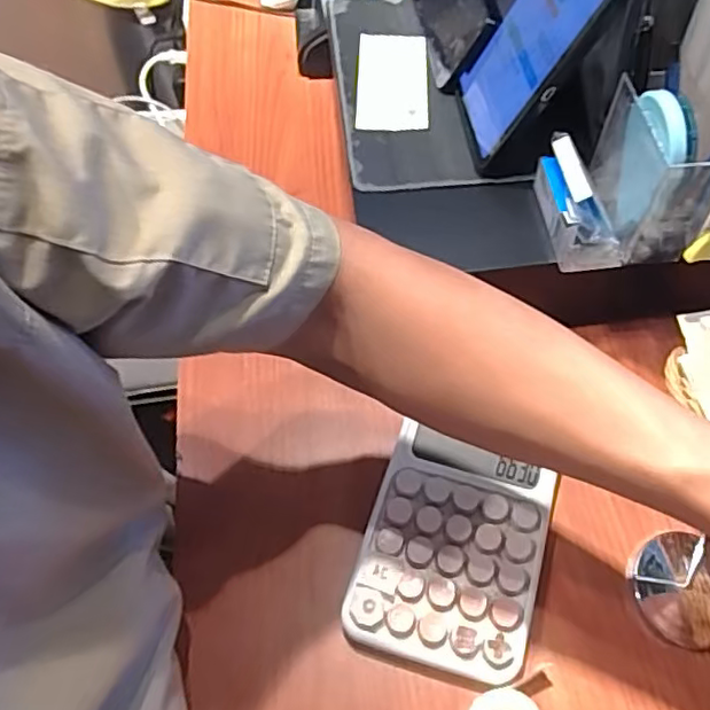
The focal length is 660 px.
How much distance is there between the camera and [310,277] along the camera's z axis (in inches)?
10.88

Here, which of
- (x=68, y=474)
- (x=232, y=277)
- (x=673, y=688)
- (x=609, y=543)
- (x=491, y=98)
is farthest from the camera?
(x=491, y=98)

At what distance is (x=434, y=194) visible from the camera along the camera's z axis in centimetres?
48.0

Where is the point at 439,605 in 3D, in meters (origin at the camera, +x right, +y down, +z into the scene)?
(0.056, 0.146, 0.407)

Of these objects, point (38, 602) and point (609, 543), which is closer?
point (38, 602)

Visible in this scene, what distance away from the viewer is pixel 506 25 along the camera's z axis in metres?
0.460

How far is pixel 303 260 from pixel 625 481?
0.555 feet

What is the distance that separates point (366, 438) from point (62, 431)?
24.6 centimetres

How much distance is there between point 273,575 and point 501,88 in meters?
0.392

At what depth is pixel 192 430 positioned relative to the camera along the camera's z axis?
1.633 ft

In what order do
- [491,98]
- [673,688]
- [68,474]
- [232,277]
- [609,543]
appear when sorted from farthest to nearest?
[491,98] > [609,543] > [673,688] > [68,474] > [232,277]

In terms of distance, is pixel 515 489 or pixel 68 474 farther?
pixel 515 489

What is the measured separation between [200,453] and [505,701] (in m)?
0.251

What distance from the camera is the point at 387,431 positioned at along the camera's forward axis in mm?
485

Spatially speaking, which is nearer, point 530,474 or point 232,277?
point 232,277

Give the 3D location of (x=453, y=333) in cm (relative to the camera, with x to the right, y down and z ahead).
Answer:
(4.6, -1.1, 28.4)

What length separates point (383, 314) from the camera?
0.948ft

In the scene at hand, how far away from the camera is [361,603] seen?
0.408 meters

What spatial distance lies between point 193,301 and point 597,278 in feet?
1.445

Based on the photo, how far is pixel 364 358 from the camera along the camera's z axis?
0.301m

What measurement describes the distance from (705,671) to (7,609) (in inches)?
14.67

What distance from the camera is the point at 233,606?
0.441 metres

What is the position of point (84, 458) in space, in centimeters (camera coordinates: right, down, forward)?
(-10.2, 3.8, 28.8)
